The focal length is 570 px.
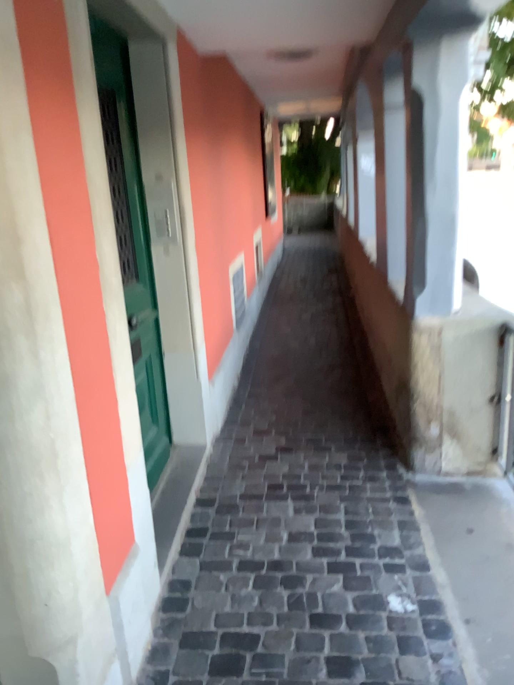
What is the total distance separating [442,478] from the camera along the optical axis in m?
2.63

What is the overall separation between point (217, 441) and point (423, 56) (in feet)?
6.85

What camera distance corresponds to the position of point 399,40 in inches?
87.4

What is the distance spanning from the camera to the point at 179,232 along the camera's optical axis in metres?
2.70

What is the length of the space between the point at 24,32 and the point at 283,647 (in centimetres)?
176

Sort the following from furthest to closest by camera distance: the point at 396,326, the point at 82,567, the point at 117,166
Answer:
1. the point at 396,326
2. the point at 117,166
3. the point at 82,567

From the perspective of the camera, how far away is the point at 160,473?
101 inches

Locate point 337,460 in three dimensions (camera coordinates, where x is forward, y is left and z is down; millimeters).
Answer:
(2838, -408, 628)

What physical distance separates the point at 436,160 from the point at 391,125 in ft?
3.18

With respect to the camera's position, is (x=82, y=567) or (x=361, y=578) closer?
(x=82, y=567)

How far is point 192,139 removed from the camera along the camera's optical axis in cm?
290

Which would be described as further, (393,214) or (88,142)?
(393,214)

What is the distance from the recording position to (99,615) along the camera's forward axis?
4.66 feet

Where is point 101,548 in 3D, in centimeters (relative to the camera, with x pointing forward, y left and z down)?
(147, 40, 55)

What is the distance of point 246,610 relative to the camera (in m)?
1.87

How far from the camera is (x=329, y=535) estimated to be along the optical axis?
7.36 feet

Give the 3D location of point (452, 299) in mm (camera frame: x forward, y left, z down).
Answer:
(2508, -870, -156)

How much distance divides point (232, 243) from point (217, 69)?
1.18 metres

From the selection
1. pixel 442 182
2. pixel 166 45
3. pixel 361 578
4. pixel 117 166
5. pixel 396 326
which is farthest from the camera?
pixel 396 326

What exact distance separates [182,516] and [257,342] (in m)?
2.56

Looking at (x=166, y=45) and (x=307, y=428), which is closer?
(x=166, y=45)

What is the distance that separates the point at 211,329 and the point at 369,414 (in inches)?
42.6

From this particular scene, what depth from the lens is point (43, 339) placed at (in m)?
1.20
